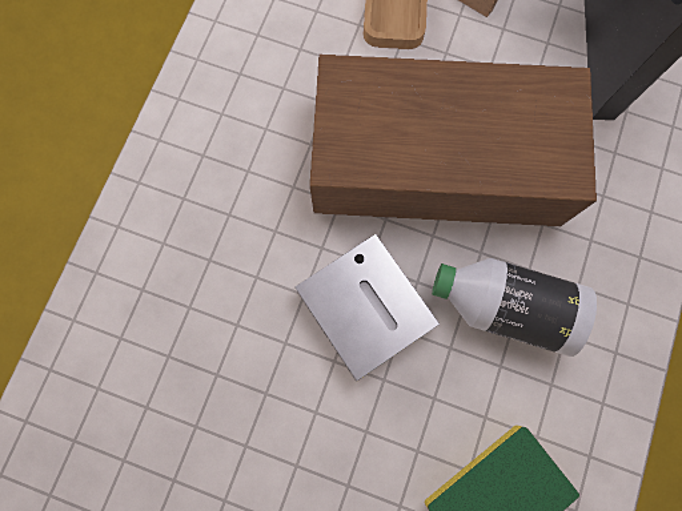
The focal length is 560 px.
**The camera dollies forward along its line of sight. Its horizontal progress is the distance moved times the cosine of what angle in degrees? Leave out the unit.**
77

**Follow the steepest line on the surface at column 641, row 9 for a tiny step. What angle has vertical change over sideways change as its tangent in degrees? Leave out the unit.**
90

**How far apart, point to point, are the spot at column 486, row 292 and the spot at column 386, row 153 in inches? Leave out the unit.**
6

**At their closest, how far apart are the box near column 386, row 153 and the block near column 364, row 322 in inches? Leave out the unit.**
1

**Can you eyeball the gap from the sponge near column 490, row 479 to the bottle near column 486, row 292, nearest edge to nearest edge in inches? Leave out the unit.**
3

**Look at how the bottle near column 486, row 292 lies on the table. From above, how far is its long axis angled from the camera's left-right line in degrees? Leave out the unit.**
17

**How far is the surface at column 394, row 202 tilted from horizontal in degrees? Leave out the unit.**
90

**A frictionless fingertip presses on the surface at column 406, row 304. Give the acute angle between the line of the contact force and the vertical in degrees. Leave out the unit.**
0

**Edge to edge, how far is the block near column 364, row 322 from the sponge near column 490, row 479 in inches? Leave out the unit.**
4

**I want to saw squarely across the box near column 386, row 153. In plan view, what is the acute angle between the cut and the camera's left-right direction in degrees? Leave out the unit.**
88

